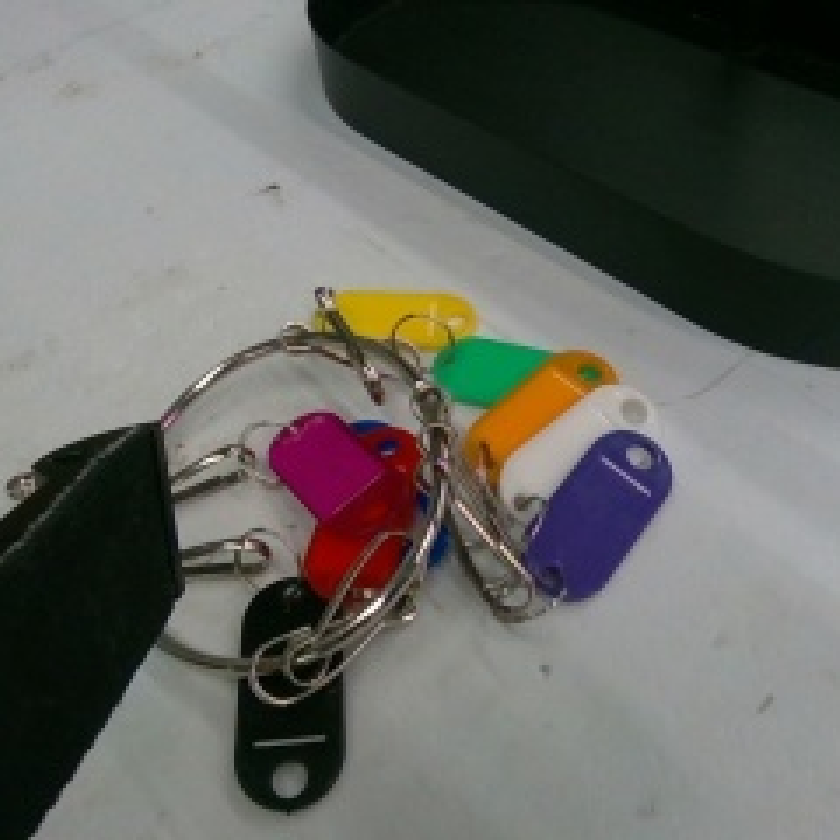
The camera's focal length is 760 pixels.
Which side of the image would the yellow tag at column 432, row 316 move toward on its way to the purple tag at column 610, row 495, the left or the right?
right

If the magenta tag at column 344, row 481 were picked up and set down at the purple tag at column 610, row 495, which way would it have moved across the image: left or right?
right

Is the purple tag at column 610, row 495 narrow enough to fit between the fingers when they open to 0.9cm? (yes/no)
No.

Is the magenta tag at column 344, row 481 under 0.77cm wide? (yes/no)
No.

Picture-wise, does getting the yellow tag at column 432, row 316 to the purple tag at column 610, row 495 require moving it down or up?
down

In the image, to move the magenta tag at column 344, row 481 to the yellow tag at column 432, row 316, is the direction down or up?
up

